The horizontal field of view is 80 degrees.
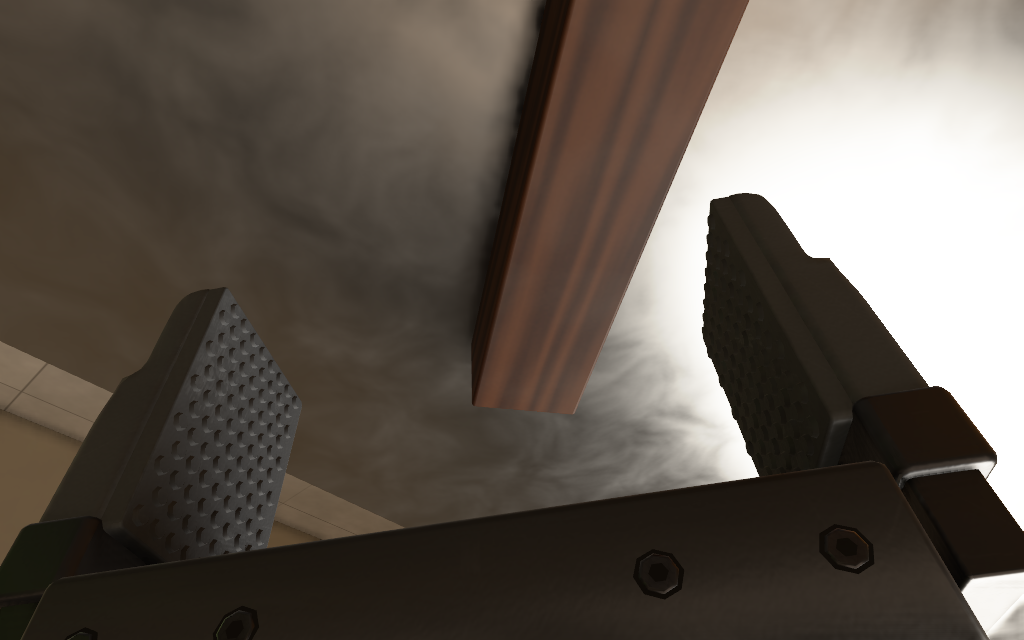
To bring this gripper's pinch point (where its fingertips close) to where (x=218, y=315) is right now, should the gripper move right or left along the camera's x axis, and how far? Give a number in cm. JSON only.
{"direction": "left", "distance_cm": 4.9}

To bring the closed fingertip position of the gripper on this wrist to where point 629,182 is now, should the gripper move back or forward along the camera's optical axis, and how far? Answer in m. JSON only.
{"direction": "forward", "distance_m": 0.118}

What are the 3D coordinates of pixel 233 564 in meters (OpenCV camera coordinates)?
(-0.031, 0.027, 0.068)

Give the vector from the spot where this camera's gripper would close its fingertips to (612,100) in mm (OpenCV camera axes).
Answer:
(44, -79, 94)

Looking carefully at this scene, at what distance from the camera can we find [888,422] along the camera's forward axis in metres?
0.073

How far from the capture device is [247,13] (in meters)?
0.244

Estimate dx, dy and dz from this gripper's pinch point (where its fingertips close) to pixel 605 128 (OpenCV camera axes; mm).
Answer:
(42, -71, 102)

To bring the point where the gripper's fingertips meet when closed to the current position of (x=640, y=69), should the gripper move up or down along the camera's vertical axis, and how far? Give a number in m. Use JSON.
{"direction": "up", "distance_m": 0.088}

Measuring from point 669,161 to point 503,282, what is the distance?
3.52 inches

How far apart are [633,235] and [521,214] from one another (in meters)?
0.051

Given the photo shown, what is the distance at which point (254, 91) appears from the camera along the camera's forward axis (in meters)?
0.266

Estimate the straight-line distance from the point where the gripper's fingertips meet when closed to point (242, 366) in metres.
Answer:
0.049

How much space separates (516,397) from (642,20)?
199mm

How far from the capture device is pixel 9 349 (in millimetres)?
1501

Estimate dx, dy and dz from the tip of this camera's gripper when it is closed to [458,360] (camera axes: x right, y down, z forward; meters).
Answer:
(-0.027, 0.027, 0.256)

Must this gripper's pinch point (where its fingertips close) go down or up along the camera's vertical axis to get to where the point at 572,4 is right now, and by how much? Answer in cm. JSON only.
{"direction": "up", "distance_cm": 10.3}

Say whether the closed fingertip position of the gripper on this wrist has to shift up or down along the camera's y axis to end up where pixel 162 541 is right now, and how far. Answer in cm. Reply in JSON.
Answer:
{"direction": "down", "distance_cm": 3.5}

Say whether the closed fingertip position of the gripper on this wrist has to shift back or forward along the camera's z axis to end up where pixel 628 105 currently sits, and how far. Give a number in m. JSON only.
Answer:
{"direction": "forward", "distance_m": 0.096}

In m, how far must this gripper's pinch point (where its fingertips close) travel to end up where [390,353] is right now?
0.259

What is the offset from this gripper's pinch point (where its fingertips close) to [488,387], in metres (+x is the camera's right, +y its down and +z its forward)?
(-0.006, 0.038, 0.199)
